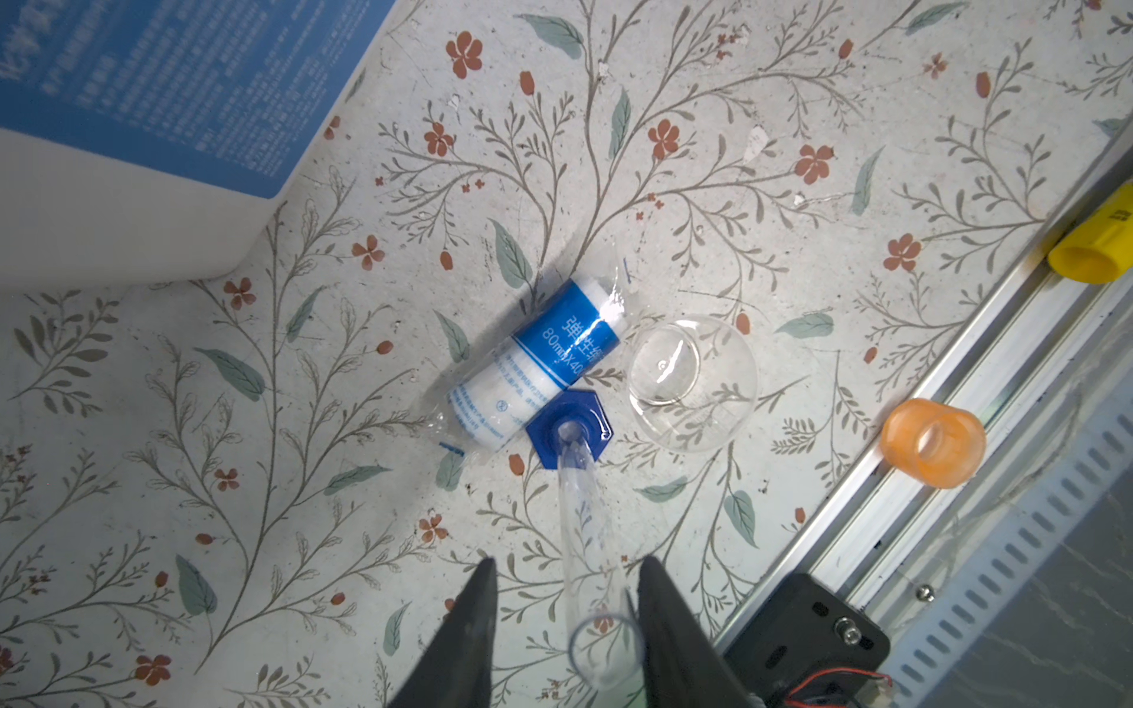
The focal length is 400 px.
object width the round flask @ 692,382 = 6.7 centimeters.
